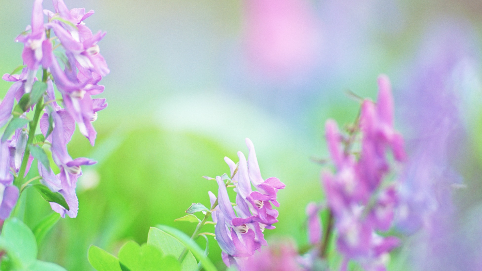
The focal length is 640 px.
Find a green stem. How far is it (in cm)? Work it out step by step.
Position in the image: (31, 136)
Edge pixels: (18, 186), (45, 69)
Apparent size = sqrt((45 - 18)^2 + (186 - 69)^2) = 120 px
Actual size: about 3.3 cm
Distance = focal length * actual size / apparent size = 640 * 3.3 / 120 = 17.6 cm
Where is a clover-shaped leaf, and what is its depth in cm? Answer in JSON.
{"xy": [148, 267], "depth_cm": 17.2}
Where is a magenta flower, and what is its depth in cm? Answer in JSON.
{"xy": [362, 186], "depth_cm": 15.1}
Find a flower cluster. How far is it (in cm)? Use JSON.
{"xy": [56, 123], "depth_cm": 17.7}
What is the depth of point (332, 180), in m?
0.15
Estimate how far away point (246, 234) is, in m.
0.19
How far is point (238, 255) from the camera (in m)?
0.19
